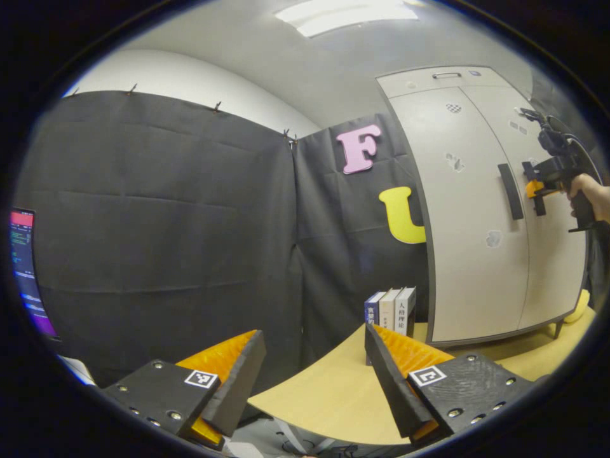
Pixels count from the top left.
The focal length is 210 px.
1. What's the z-distance of the shoe cabinet located at (478, 254) from the camera?
(A) 349mm
(B) 236mm
(C) 515mm
(A)
2. please estimate depth for the surface at (273, 97)
(A) 1886mm
(B) 439mm
(C) 212mm
(D) 910mm
(A)
3. So how far is the surface at (163, 264) from the shoe cabinet located at (478, 254)?
(A) 481mm
(B) 1991mm
(C) 4050mm
(D) 979mm
(D)
4. Give the depth of the surface at (337, 372) relative to the camera.
(A) 264mm
(B) 532mm
(B)
5. In this picture, how far from the camera is the surface at (399, 287)?
(A) 1704mm
(B) 915mm
(B)
6. does the surface at (325, 253) exceed 600mm in distance from the camera
(A) Yes
(B) No
(A)
7. I want to know how far the surface at (281, 105) is from the camera.
(A) 1970mm
(B) 1043mm
(C) 3721mm
(A)
